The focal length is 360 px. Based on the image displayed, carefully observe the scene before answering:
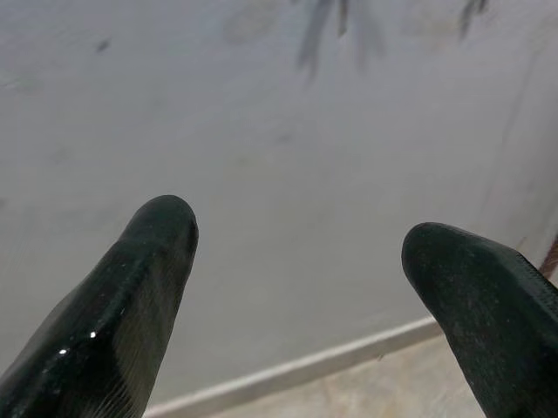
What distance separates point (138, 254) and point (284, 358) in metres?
0.87

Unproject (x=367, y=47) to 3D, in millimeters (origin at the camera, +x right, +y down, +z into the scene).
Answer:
(127, -233, 514)

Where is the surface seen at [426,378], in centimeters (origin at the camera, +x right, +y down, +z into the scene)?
(38.9, 45.5, 93.6)

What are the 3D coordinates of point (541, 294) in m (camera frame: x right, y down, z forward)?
(0.047, 0.016, 0.064)

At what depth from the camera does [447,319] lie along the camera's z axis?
0.09 metres

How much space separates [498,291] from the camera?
68mm

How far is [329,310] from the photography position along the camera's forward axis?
82.3 centimetres

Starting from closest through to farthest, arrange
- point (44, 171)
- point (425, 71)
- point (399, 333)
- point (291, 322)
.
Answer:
point (44, 171) < point (425, 71) < point (291, 322) < point (399, 333)

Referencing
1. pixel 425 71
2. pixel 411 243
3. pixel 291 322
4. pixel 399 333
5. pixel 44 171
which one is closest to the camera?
pixel 411 243

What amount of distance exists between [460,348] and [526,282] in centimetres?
2.3

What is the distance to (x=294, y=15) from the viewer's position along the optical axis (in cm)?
45.8

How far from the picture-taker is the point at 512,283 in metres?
0.07

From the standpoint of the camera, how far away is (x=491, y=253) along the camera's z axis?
76 mm

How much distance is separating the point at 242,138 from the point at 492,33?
17.51 inches

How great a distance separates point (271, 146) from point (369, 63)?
19.2 cm

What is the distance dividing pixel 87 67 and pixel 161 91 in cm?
8.5

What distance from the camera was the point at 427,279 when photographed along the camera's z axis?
0.304ft

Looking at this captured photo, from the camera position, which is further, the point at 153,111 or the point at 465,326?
the point at 153,111

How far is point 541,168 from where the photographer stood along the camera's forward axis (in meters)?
0.82

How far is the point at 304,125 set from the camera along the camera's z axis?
0.55 meters

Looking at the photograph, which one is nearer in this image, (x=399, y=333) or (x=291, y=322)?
(x=291, y=322)

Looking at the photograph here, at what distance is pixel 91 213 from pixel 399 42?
1.699 ft

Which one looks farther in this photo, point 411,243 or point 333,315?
point 333,315
